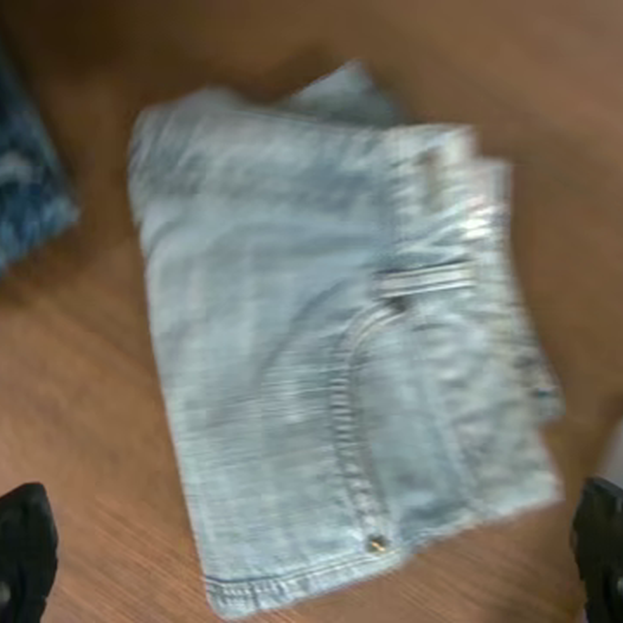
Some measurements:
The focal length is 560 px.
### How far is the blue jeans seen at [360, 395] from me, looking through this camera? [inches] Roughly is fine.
Close to 10 in.

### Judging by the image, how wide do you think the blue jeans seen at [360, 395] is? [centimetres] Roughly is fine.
Roughly 19 cm.

